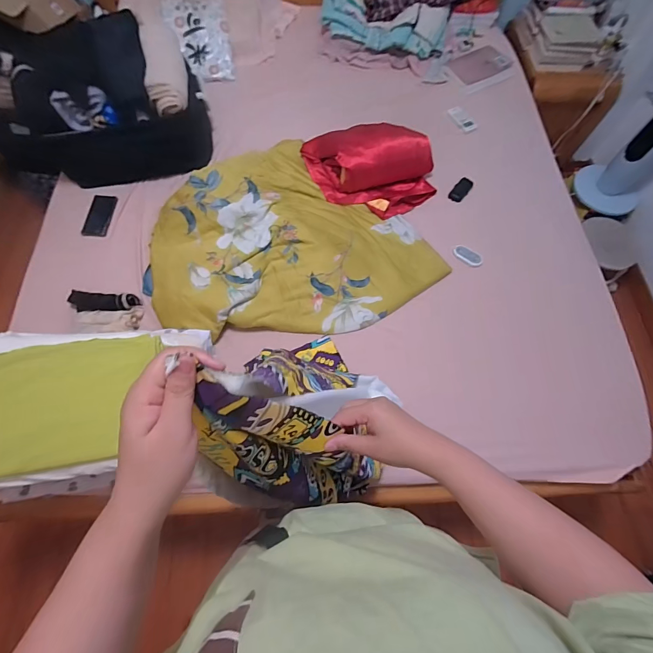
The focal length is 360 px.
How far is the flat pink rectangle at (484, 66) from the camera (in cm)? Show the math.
Edge pixels: (453, 77), (508, 57)
Physical size across the view ≈ 24.2 cm
Size in the image = √((508 - 453)² + (77 - 57)²) = 59 px
Depth = focal length × physical size / size in the image = 360 × 24.2 / 59 = 147.7 cm
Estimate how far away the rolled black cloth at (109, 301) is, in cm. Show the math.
Edge pixels: (67, 300), (142, 305)
Physical size across the view ≈ 21.2 cm
Size in the image = √((142 - 67)² + (305 - 300)²) = 75 px
Depth = focal length × physical size / size in the image = 360 × 21.2 / 75 = 101.8 cm
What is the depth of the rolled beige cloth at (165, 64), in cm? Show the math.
Edge pixels: (162, 23), (170, 114)
Physical size across the view ≈ 26.8 cm
Size in the image = √((170 - 162)² + (114 - 23)²) = 91 px
Depth = focal length × physical size / size in the image = 360 × 26.8 / 91 = 106.0 cm
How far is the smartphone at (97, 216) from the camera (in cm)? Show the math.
Edge pixels: (106, 195), (92, 237)
Physical size across the view ≈ 13.9 cm
Size in the image = √((106 - 92)² + (237 - 195)²) = 44 px
Depth = focal length × physical size / size in the image = 360 × 13.9 / 44 = 113.7 cm
